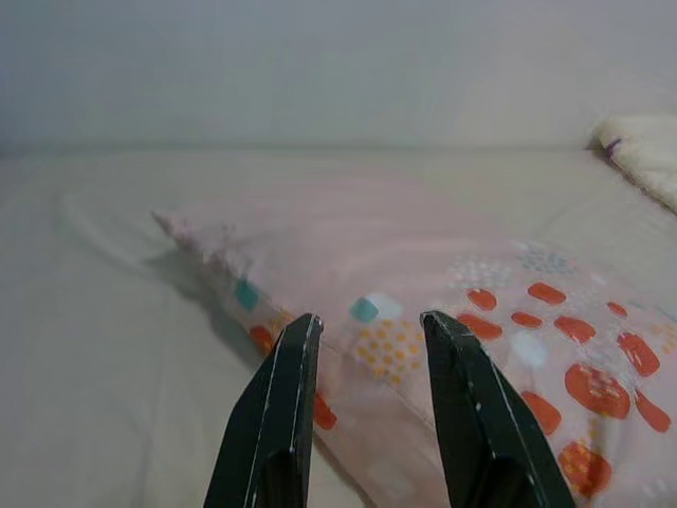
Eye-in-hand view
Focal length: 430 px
- From this vantage point, how far off is the surface at (330,489) in inches?
- approximately 15.3 inches
- need distance the surface at (330,489) to the surface at (606,460)
Measure in inches.
- approximately 9.0 inches
- If I'm looking through this camera, how far away is the surface at (581,359) in inches?
- approximately 12.3 inches
- For this image, determine the depth of the surface at (112,436). Measure in inches.
- approximately 16.7 inches
- The surface at (623,39): how much farther than the surface at (354,322) in inches?
- approximately 18.7 inches
- How far does the surface at (606,460) lie from the point of view of this shot in inches?
- approximately 10.5 inches
- Give the 3D distance separating the surface at (581,359) and the surface at (525,323). Measure in inches.
- approximately 1.8 inches
